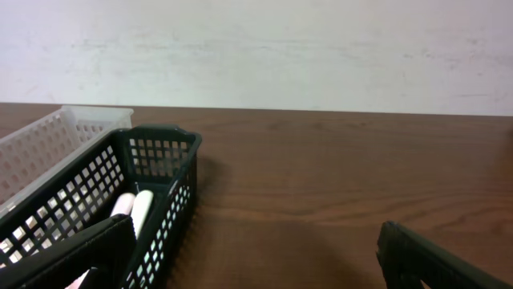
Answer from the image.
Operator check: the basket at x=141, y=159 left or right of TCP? Left.
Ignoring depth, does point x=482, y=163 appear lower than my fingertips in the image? No.
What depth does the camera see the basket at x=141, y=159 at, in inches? Roughly 14.3 inches.
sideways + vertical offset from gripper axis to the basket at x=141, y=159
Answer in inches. 6.3 inches to the left / 4.0 inches down.
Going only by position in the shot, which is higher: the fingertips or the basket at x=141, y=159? The basket at x=141, y=159.
